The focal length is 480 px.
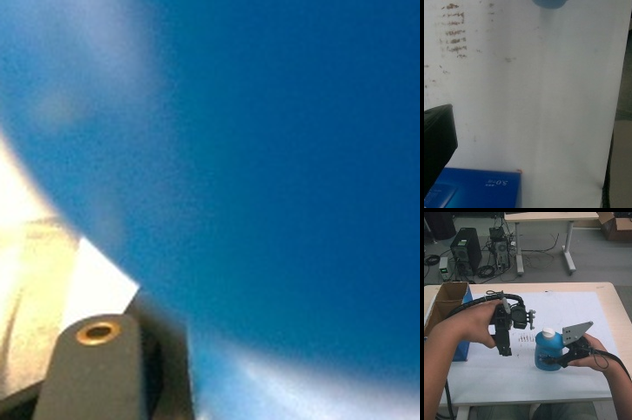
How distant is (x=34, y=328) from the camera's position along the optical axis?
34.8cm

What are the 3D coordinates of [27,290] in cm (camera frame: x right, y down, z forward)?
(-12.4, 5.6, 35.6)

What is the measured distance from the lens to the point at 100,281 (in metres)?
0.232

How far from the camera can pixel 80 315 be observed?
22.2cm

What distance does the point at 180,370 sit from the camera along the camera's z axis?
82mm

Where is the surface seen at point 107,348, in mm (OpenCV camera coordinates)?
(-15, 21, 76)

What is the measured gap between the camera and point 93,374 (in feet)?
0.231

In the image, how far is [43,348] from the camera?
13.66 inches

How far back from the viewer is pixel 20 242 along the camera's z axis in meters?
0.385

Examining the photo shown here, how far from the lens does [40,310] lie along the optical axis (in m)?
0.352

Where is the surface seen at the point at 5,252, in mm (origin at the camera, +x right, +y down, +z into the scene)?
(-145, 31, 374)

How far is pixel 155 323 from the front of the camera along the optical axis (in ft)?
0.274
